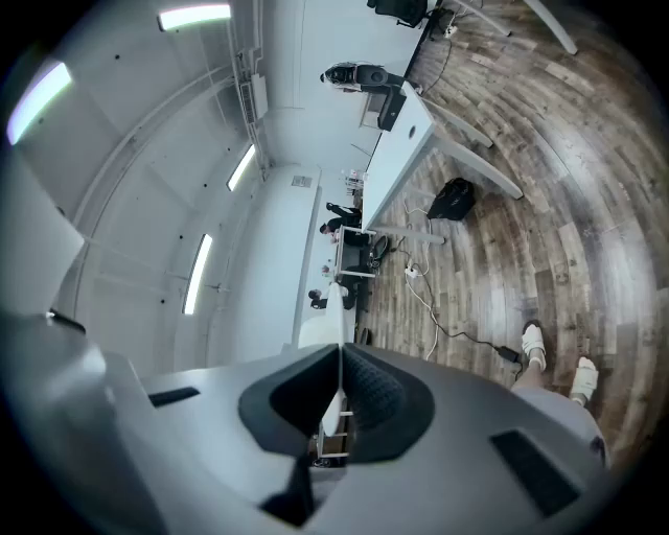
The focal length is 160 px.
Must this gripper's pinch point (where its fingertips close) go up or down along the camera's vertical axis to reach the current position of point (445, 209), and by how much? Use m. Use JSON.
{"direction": "up", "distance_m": 0.459}

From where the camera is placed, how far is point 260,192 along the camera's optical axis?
12.025ft

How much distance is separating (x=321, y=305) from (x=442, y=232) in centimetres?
223.4

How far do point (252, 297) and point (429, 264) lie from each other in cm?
313.1

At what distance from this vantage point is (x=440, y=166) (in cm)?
124.7

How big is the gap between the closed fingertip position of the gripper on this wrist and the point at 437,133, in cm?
72.2

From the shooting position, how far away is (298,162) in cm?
403.4

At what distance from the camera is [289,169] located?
405.2 cm

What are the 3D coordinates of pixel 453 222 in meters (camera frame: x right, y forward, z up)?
(0.949, 1.109, 0.363)

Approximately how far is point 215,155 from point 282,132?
1831 mm

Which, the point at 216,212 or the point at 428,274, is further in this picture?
the point at 216,212

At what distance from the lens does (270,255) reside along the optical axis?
3.266 metres

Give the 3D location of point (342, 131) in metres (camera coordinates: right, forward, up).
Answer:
(0.097, 3.059, 3.198)

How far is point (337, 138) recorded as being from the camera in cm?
326.2

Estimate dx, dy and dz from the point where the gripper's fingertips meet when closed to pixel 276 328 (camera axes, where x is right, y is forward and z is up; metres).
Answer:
(-1.217, 2.780, -1.192)

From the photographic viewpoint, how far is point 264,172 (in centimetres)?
367.5

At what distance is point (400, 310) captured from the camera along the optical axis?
68.96 inches

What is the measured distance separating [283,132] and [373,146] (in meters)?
2.282

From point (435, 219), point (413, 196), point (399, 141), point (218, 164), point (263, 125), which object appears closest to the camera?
point (399, 141)

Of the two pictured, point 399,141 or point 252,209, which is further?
point 252,209

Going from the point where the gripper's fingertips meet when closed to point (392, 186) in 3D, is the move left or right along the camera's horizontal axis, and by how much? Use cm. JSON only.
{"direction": "right", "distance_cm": 26.7}

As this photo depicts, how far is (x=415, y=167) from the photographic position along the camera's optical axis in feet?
1.900

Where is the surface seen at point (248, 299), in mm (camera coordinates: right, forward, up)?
(-1841, 2933, -685)

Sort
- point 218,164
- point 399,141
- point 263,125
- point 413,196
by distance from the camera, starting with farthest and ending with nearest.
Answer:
point 263,125
point 218,164
point 413,196
point 399,141

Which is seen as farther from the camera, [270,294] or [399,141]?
[270,294]

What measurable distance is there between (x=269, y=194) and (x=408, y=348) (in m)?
4.316

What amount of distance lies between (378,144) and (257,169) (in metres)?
3.732
